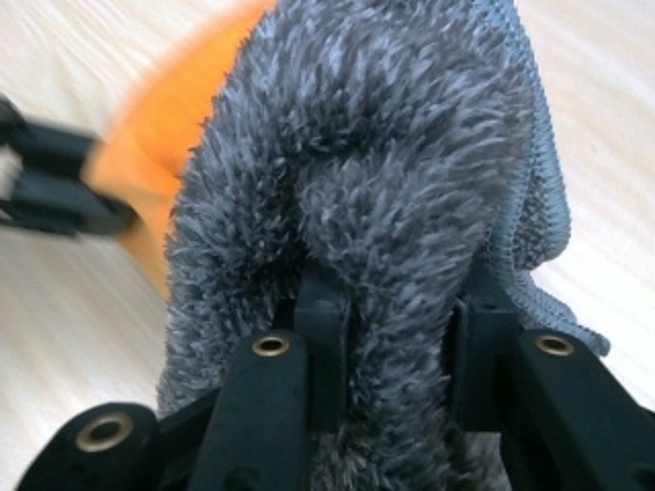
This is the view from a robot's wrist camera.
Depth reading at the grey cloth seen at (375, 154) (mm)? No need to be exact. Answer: 76 millimetres.
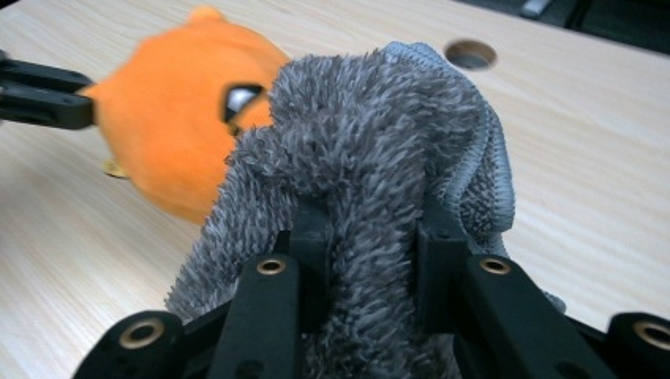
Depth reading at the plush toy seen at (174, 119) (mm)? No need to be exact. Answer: 175 millimetres.
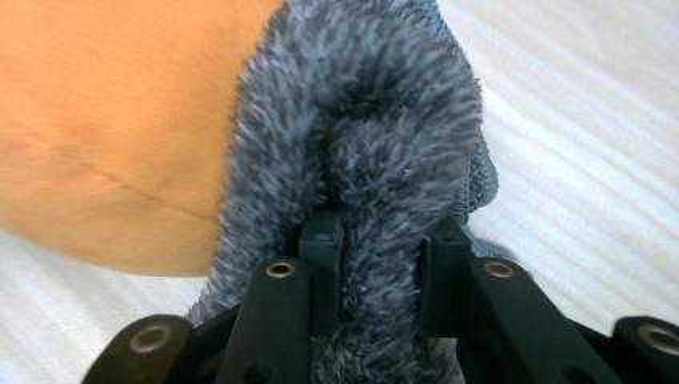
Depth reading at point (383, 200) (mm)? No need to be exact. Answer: 80 millimetres.
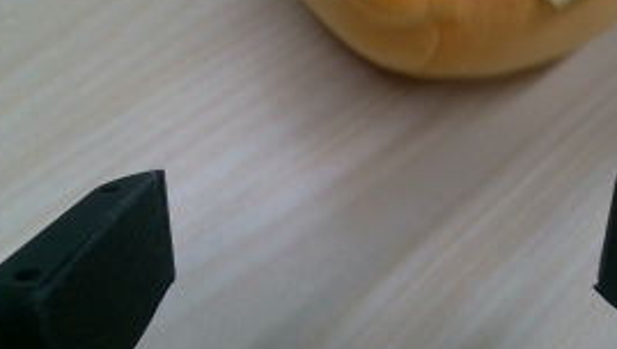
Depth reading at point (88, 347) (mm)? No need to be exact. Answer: 71 millimetres.
